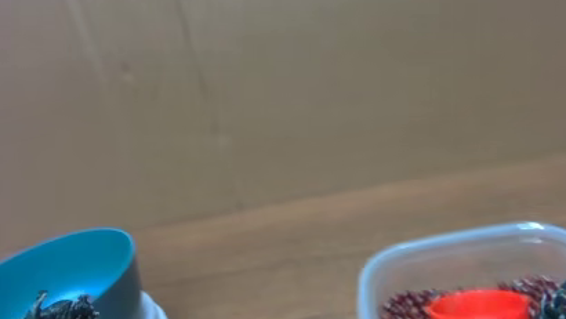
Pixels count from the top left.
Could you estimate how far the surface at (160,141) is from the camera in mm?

643 mm.

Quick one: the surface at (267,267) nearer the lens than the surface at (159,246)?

Yes.

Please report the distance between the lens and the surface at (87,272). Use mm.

455 mm.

